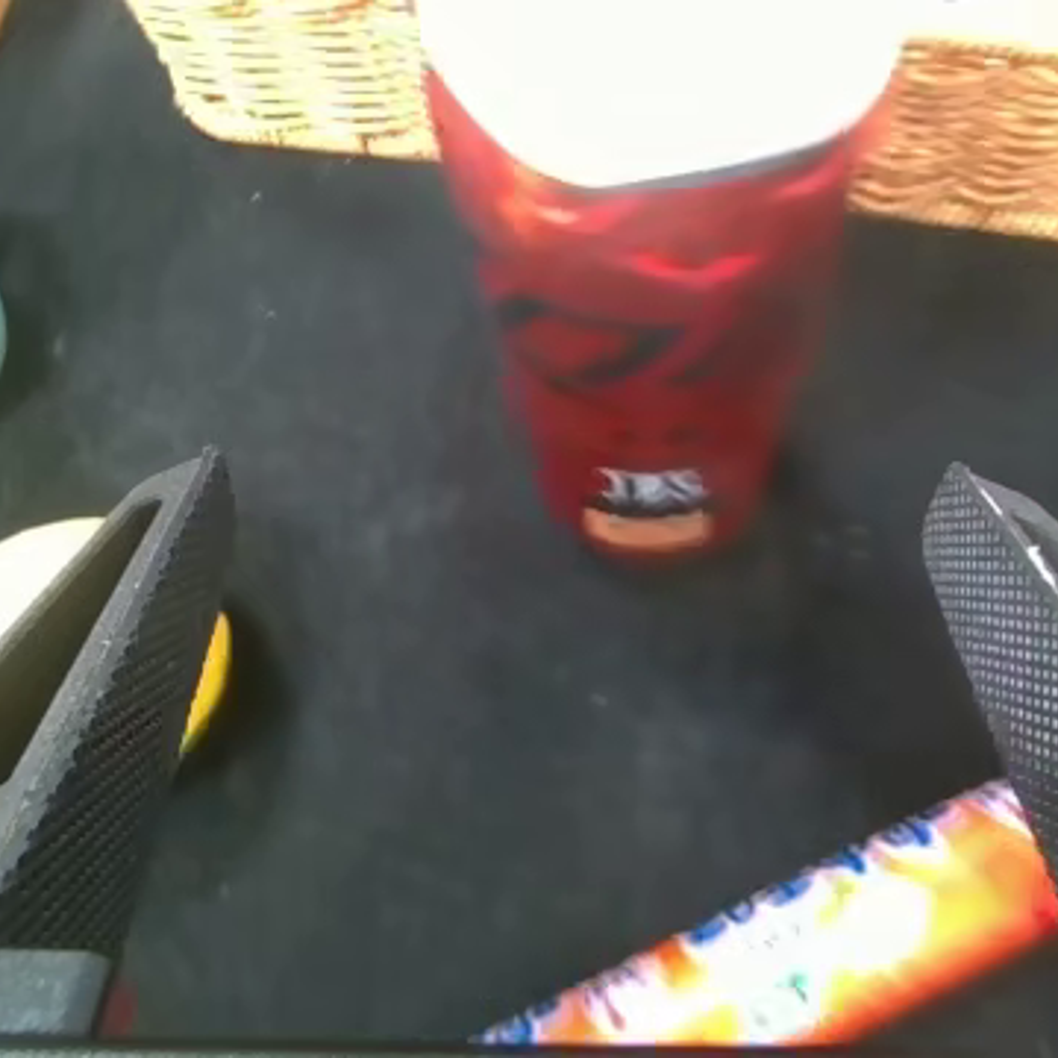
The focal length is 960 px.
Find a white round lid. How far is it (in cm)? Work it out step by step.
Pixel: (621, 89)
Opposite edges: (454, 94), (880, 94)
Size in pixels = 880 - 454 = 426 px
Real size ≈ 4.7 cm
Distance = focal length · real size / size in pixels = 960 · 4.7 / 426 = 10.6 cm
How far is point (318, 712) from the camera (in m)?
0.236
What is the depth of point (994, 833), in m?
0.180
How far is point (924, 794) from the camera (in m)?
0.210
